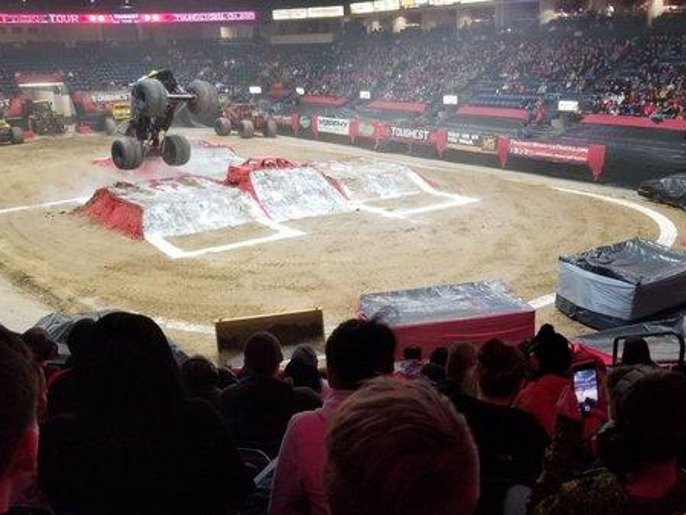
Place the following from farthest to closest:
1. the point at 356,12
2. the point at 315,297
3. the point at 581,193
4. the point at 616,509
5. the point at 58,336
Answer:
1. the point at 356,12
2. the point at 581,193
3. the point at 315,297
4. the point at 58,336
5. the point at 616,509

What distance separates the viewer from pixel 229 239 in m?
17.8

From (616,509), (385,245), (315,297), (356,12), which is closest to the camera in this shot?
(616,509)

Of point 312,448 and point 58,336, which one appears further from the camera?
point 58,336

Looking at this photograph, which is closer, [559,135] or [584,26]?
[559,135]

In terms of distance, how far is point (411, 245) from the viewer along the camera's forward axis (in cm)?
1699

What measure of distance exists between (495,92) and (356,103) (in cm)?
1058

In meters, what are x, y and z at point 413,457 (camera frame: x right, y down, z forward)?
(0.14, 0.40, 1.32)

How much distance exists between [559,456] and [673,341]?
7.90 meters

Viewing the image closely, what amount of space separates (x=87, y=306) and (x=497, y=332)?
8150 mm

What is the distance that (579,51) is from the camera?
115ft

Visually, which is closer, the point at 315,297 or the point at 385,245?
the point at 315,297

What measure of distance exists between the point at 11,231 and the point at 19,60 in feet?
115

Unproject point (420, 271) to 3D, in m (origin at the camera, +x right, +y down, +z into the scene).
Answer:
(1.79, 0.32, 15.04)

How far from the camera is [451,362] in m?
4.73

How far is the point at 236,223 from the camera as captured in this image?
18998mm

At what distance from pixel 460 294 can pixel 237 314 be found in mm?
4470

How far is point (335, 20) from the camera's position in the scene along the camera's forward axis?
179 feet

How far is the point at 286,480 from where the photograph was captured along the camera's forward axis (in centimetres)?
243

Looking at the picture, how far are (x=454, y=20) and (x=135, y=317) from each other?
48.4m

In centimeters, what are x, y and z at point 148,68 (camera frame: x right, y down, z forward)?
(-1578, -1543, 5433)

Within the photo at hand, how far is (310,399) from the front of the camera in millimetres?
4201

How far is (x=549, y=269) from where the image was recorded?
591 inches
